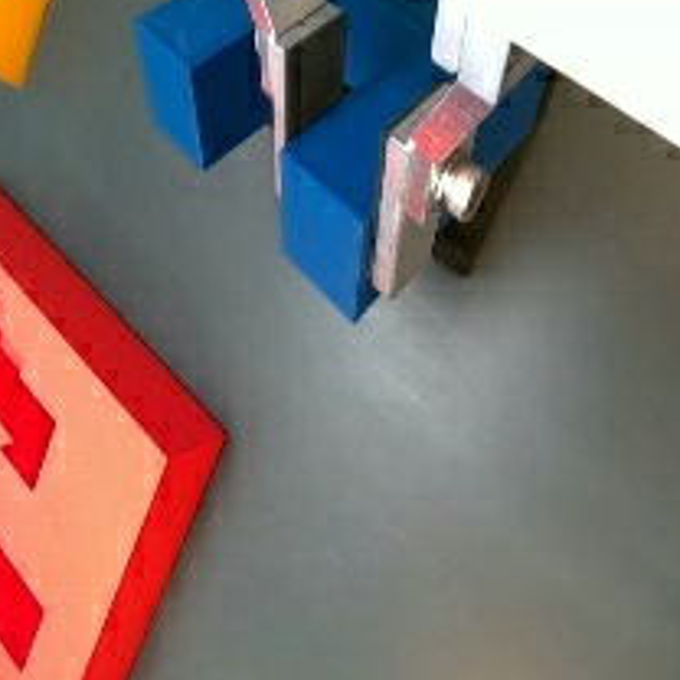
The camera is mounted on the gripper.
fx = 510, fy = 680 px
- depth at the point at (191, 393): 286 mm
- the point at (544, 181) ↔ the point at (410, 577) distance: 149 mm
- camera-to-point at (544, 181) distance: 223 mm
- Euclidean distance the point at (191, 393) to the point at (547, 639): 198 mm
- sensor-to-point at (410, 577) distance: 247 mm
